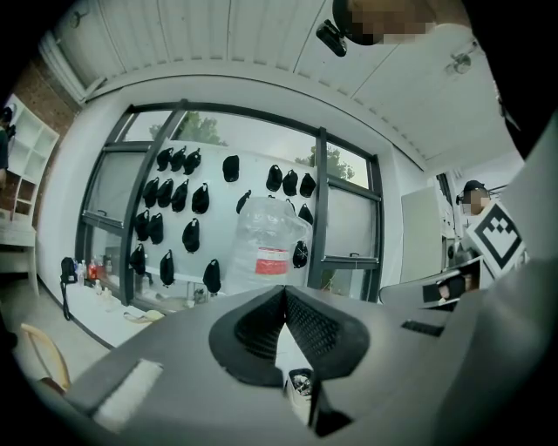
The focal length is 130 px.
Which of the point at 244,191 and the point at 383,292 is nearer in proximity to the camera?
the point at 383,292

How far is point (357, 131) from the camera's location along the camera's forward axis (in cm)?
129.3

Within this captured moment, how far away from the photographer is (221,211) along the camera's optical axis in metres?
1.055

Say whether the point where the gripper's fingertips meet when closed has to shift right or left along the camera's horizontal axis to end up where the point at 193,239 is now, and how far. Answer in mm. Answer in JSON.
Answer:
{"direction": "left", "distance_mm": 699}

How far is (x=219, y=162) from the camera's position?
1.097m

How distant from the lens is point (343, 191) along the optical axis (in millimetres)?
1352

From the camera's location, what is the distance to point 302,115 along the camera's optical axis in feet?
4.107

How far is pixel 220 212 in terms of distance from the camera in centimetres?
105.3

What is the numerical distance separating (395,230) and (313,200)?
103.3 centimetres

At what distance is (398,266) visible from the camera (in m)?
1.092

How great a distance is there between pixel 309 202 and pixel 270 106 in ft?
3.817

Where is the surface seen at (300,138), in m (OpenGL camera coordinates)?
(0.234, 0.983, -1.379)

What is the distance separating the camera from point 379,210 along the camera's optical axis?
1.425 metres

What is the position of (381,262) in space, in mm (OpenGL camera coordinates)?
(1208, -491, -1308)

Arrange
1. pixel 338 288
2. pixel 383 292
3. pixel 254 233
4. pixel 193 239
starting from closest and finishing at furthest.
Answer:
1. pixel 383 292
2. pixel 254 233
3. pixel 193 239
4. pixel 338 288

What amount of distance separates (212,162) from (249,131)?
54.4cm

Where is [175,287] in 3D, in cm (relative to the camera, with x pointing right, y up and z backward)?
(-91.3, -57.2, -89.8)

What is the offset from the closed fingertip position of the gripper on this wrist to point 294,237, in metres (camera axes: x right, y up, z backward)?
(0.051, -0.014, -0.443)

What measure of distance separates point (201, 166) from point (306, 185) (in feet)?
3.283

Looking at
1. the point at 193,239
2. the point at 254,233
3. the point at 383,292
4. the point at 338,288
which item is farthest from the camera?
the point at 338,288

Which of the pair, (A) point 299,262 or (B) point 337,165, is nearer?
(A) point 299,262

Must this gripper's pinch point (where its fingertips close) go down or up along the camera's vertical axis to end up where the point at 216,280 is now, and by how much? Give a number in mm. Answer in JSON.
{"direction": "down", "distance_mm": 414}

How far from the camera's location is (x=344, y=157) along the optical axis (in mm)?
1509

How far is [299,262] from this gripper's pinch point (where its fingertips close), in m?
1.079

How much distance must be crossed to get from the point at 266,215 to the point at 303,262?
0.792 metres

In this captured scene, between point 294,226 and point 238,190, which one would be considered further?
point 238,190

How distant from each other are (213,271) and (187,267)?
0.244 metres
